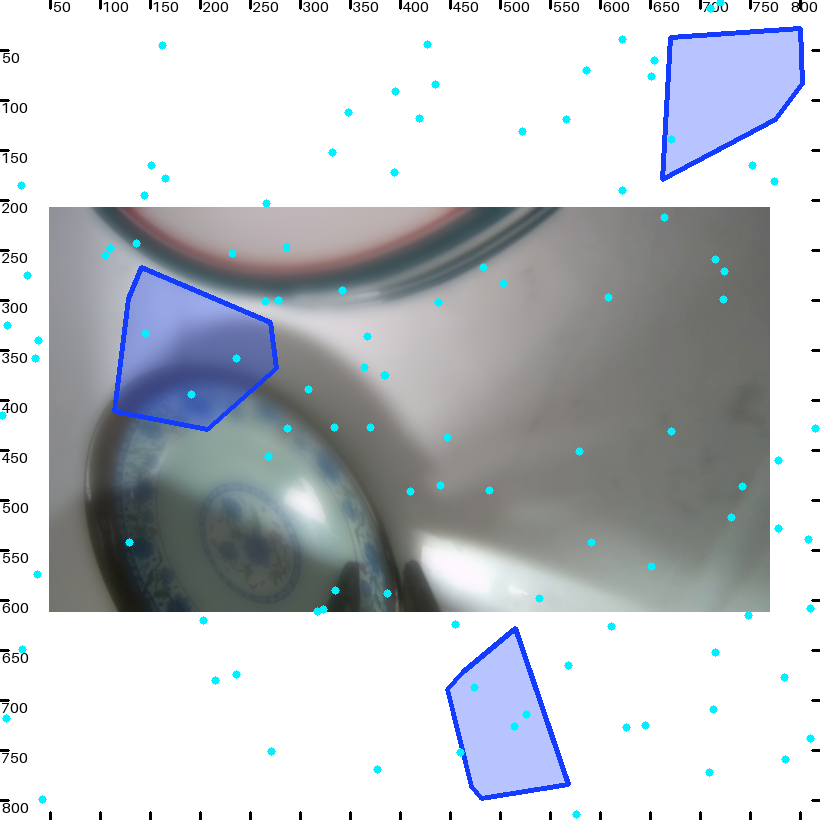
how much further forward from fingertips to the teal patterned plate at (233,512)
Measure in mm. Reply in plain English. Along the tool axis, the teal patterned plate at (233,512) sits beyond the tool tip by 35 mm.
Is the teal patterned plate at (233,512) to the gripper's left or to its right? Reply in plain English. The teal patterned plate at (233,512) lies to the gripper's left.
